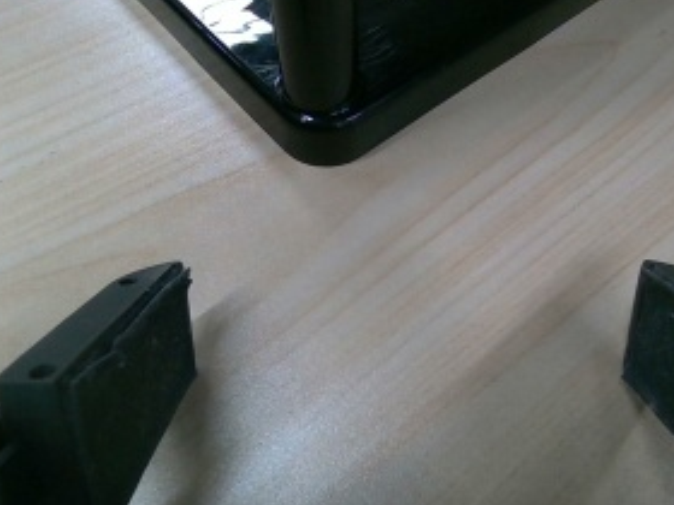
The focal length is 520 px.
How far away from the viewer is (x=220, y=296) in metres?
0.108

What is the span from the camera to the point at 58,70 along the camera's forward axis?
14.0 cm

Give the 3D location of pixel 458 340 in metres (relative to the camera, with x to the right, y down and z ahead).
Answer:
(0.024, 0.017, 0.102)

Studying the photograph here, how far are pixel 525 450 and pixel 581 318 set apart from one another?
0.096ft

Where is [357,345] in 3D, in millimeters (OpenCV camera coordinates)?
(4, 18, 103)

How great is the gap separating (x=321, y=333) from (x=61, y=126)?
0.084 meters

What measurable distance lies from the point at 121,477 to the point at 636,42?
15.8cm

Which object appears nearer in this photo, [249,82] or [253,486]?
[253,486]

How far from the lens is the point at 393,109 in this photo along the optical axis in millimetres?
120

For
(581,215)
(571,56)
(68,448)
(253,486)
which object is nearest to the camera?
(68,448)

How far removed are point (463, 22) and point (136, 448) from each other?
0.383 ft

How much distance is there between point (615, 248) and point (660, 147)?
3.3 cm

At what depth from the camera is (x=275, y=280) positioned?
10.9 cm

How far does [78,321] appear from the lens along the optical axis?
0.072 metres

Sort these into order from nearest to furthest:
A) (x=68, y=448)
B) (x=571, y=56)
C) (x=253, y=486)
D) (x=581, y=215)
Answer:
(x=68, y=448) → (x=253, y=486) → (x=581, y=215) → (x=571, y=56)

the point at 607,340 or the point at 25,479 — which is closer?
the point at 25,479

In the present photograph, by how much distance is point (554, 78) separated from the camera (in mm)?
134

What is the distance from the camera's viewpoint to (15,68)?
14.0 cm

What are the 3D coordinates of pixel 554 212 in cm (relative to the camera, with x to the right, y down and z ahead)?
(4.9, -0.9, 11.5)

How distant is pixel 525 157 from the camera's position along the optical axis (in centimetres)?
12.2

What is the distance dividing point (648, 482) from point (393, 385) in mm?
48

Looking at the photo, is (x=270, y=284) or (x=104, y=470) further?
(x=270, y=284)

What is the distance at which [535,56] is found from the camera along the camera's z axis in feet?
0.451
